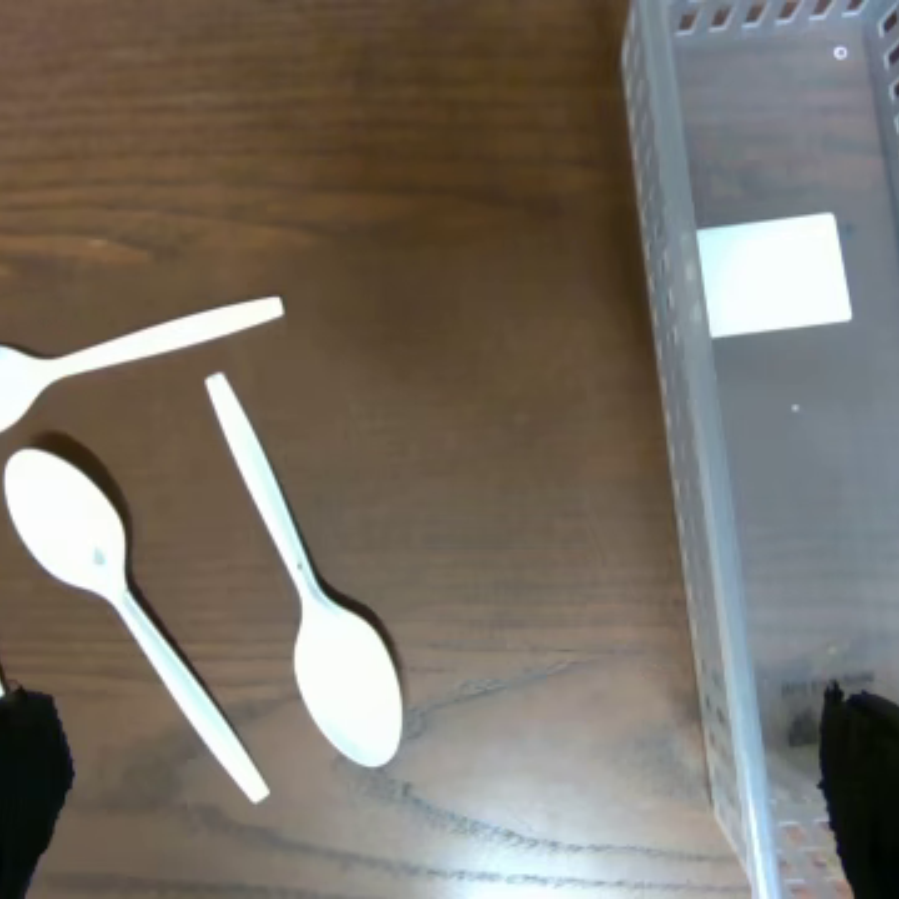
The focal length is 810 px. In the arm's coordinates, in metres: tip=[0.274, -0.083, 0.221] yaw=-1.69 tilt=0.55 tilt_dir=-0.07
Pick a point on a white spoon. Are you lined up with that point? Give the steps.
White spoon: pixel (63, 513)
Going straight down, the gripper lands at: (445, 590)
Gap right in the picture ≈ -0.155 m
Gap up in the picture ≈ 0.029 m
Picture right, in the arm's axes = (cos(yaw), sin(yaw)) = (cos(-1.69), sin(-1.69)) = (-0.119, -0.993)
Picture up, in the arm's axes = (-sin(yaw), cos(yaw)) = (0.993, -0.119)
Move = gap right × picture right + gap up × picture up = -0.155 × (-0.119, -0.993) + 0.029 × (0.993, -0.119) = (0.047, 0.150) m
Goal = tip + move = (0.274, -0.083) + (0.047, 0.150) = (0.321, 0.067) m
Distance to move = √(0.047² + 0.150²) = 0.157 m
Lined up (within 0.02 m)? 0.157 ≥ 0.02, so no
